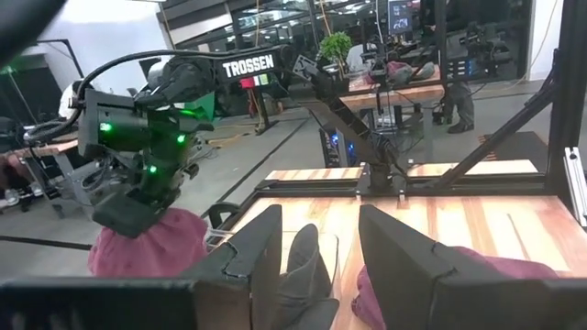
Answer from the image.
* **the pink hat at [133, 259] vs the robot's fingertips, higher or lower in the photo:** Lower
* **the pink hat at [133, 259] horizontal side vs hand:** Left
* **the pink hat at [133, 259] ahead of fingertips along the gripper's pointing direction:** 22.0 centimeters
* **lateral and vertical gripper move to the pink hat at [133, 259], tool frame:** Left by 22.0 centimeters, down by 18.6 centimeters
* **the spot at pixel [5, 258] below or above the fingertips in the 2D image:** Below
